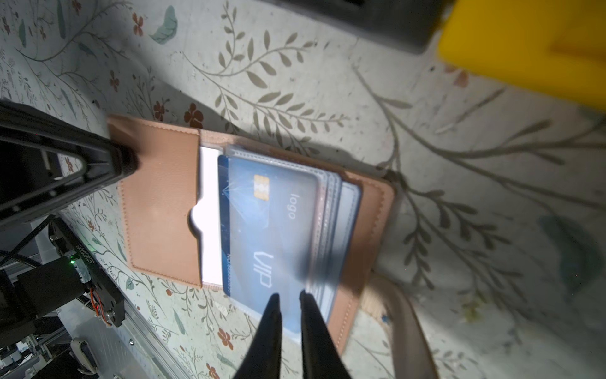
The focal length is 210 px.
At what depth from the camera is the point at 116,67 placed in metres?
0.16

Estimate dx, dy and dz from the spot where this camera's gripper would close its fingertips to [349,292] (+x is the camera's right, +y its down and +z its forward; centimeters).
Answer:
(2.6, -0.4, 0.4)

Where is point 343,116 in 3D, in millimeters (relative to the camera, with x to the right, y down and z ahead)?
(20, -26, 85)

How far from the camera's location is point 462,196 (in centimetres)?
7.3

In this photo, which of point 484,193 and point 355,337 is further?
point 355,337

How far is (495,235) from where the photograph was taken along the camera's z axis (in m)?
0.07

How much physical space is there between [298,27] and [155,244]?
5.79 inches

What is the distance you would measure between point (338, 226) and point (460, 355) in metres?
0.07

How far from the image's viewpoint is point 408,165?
0.258ft

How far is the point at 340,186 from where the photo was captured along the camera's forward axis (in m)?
0.09

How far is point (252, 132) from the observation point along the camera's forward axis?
11.0 centimetres

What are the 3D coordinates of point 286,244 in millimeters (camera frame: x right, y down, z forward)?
(-3, 26, 102)

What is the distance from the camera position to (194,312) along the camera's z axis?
0.645 ft

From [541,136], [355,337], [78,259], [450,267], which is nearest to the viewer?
[541,136]

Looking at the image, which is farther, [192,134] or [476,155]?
[192,134]

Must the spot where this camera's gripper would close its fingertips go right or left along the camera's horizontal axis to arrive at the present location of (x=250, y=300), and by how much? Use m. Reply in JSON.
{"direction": "left", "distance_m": 0.026}

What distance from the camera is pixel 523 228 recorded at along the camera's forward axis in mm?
67

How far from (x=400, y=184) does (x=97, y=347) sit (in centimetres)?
69.5

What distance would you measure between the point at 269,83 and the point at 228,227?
7.0cm

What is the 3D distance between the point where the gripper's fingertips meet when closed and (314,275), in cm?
1.5

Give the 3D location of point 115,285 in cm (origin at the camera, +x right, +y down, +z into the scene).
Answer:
(-25.1, 13.2, 30.0)

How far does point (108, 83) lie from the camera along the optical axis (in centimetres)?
16.8

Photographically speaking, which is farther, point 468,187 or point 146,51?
point 146,51

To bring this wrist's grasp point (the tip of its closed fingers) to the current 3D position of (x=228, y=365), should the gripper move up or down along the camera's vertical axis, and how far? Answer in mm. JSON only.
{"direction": "down", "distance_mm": 100}

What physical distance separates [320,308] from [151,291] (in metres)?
0.22

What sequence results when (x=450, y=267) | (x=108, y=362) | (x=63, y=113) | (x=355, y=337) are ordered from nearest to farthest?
1. (x=450, y=267)
2. (x=355, y=337)
3. (x=63, y=113)
4. (x=108, y=362)
